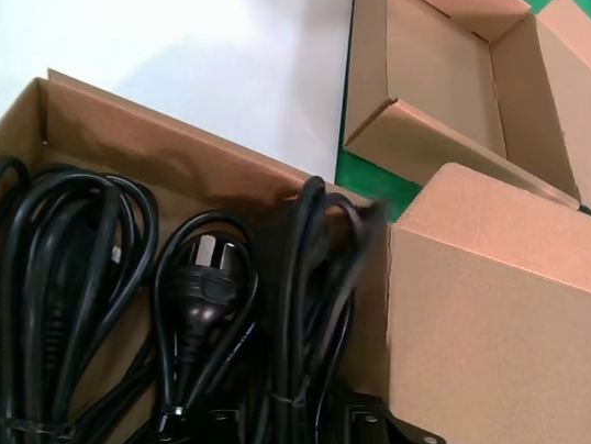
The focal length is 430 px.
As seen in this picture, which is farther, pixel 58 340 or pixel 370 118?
pixel 370 118

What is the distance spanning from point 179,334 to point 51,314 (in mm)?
54

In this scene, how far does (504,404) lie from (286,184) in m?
0.15

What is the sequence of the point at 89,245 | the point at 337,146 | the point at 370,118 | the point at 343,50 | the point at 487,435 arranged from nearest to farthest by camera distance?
1. the point at 89,245
2. the point at 487,435
3. the point at 370,118
4. the point at 337,146
5. the point at 343,50

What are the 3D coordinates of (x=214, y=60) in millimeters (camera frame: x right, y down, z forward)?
(-56, -112, 301)

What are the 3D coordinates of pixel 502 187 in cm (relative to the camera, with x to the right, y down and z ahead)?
(12.2, -2.0, 25.9)

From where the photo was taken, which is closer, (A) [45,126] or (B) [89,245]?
(B) [89,245]

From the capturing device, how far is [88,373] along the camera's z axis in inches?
7.21

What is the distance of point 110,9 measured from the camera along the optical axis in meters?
0.28

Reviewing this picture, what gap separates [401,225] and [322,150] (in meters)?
0.10

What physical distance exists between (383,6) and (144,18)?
174 millimetres

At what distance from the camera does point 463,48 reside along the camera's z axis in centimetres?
45.9

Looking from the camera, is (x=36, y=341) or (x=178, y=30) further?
(x=178, y=30)

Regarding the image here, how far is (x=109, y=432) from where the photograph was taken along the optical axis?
0.567 ft

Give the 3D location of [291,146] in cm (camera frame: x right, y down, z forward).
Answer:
(-0.3, -5.2, 29.8)

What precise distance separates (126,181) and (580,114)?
16.05 inches

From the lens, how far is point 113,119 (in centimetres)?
19.3

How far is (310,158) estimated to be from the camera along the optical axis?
301 millimetres

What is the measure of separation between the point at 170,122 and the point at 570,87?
16.00 inches

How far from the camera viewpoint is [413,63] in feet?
1.32

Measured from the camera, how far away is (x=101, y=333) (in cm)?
16.5

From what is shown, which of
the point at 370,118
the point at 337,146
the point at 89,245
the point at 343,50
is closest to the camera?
the point at 89,245

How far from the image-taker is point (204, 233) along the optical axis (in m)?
0.21
